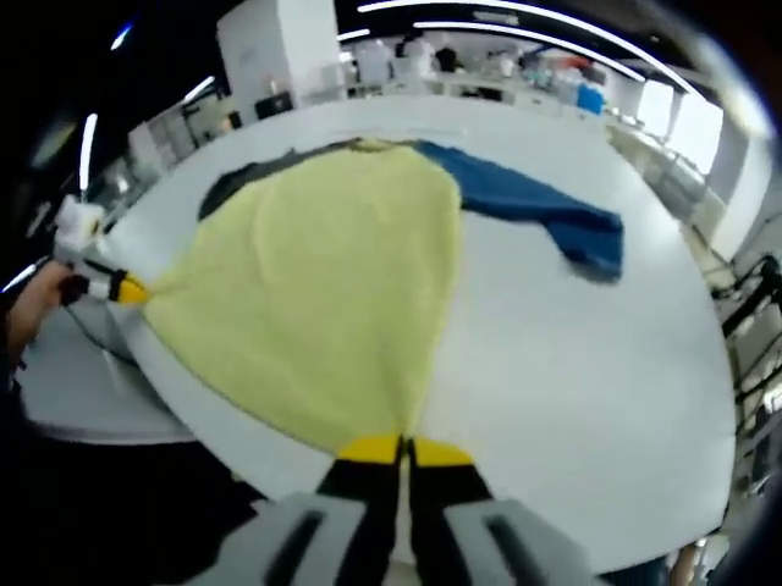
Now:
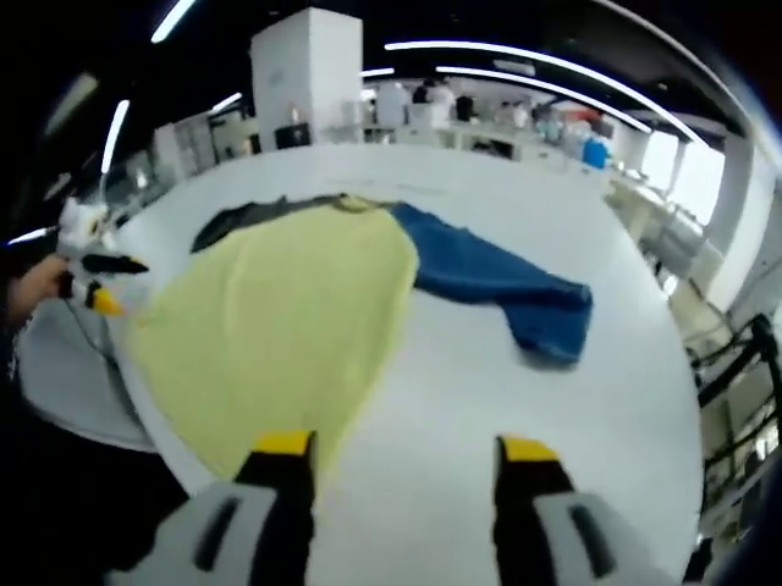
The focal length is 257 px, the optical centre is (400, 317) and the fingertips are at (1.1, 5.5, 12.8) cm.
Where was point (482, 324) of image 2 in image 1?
[529, 239]
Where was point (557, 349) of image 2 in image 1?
[604, 262]
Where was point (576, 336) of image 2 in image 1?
[615, 253]
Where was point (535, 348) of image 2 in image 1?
[584, 260]
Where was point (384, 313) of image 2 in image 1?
[439, 234]
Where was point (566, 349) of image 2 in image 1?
[611, 262]
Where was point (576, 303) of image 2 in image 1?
[609, 225]
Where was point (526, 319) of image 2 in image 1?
[569, 236]
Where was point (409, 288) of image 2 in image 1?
[458, 211]
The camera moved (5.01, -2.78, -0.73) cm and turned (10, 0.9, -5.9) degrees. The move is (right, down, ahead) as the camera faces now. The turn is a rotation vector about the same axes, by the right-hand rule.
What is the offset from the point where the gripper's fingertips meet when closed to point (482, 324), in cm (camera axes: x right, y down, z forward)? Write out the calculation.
Same point in image 1: (529, 239)
Lens distortion: too large to triangulate
Depth ≈ 22.6 cm
Right of the camera ≈ 7.4 cm
Down from the camera ≈ 0.6 cm
From the fingertips = (right, down, depth) - fingertips = (7.4, 0.6, 22.6) - (1.1, 5.5, 12.8) = (6.3, -4.9, 9.8) cm
If I closed now, would that point be between the fingertips? no
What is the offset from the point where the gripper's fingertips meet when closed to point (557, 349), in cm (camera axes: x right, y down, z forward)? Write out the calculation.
Same point in image 1: (604, 262)
Lens distortion: too large to triangulate
Depth ≈ 18.9 cm
Right of the camera ≈ 13.4 cm
Down from the camera ≈ 2.8 cm
From the fingertips = (right, down, depth) - fingertips = (13.4, 2.8, 18.9) - (1.1, 5.5, 12.8) = (12.3, -2.7, 6.1) cm
If I closed now, would that point be between the fingertips? no
